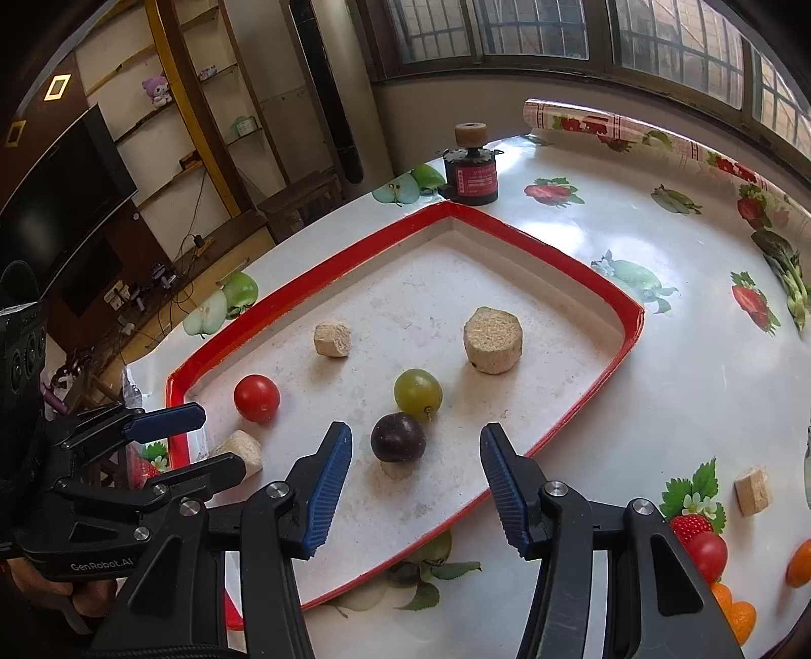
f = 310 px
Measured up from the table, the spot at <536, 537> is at 3.2 inches.
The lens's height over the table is 6.4 inches.
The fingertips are 1.5 inches off the table.
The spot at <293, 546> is 3.6 inches above the table.
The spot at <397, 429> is 0.9 inches above the table.
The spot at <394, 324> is 0.0 inches above the table.
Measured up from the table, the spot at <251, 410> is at 0.8 inches.
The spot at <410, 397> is 0.8 inches above the table.
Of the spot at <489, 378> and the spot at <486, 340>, the spot at <486, 340> is higher.
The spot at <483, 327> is 1.2 inches above the table.
